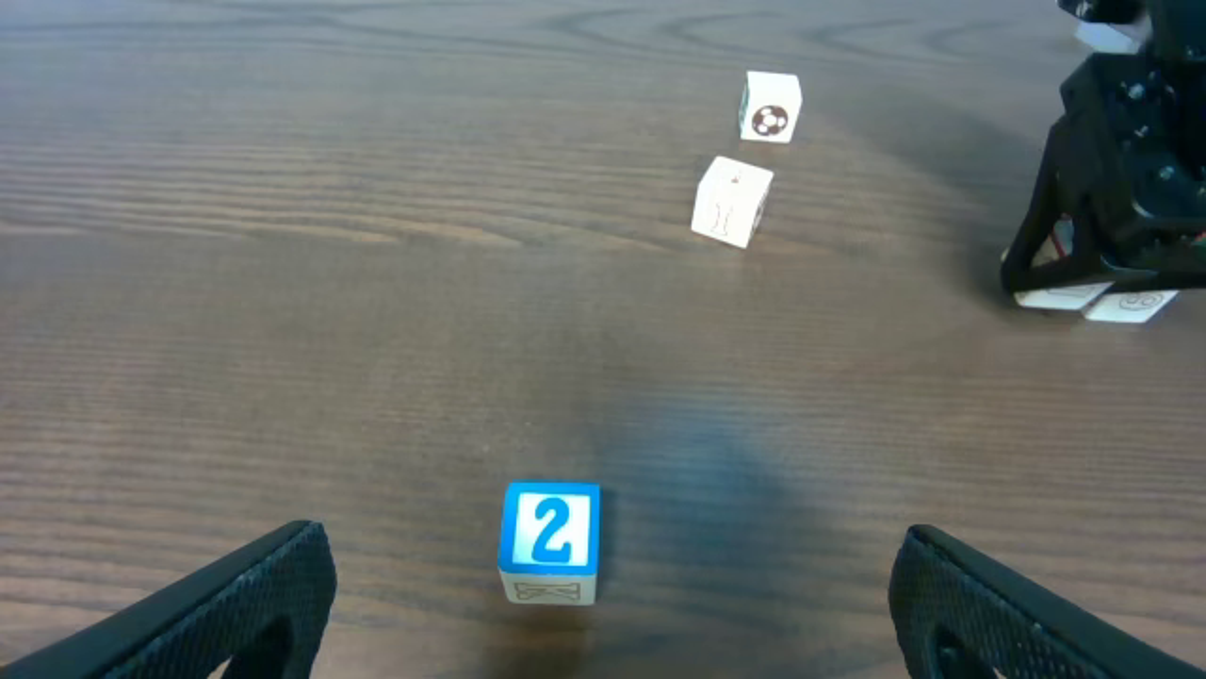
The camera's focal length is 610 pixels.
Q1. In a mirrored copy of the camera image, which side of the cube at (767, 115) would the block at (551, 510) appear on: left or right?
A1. right

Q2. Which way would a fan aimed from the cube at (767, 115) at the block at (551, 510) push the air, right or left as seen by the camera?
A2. left

